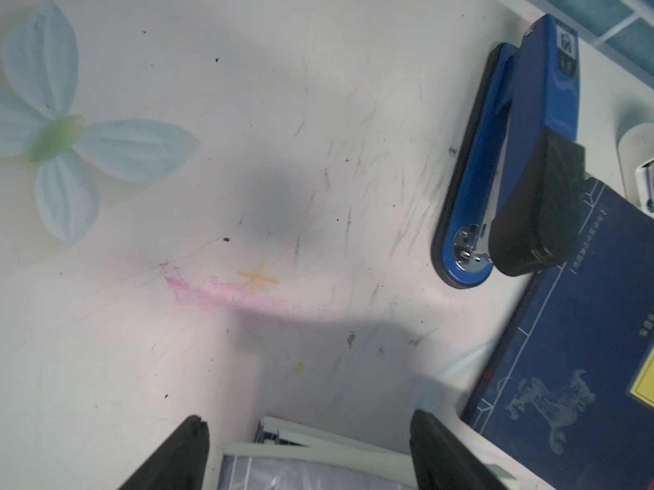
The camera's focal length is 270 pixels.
- Going by the picture, should the book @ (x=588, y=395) be shifted right or left to make it less off-centre?
= left
- Looking at a transparency of this image from the side where it reads correctly, is the blue stapler to the right or left?
= right
- After a quarter turn clockwise of the image, which of the blue stapler or the book lies closer to the left edge?
= the book
- In a 180-degree rotated copy of this photo, is the gripper to the left of the book?
= no
- To centre the blue stapler in a zoomed-in view, which direction should the view window pan, right or left?
= right
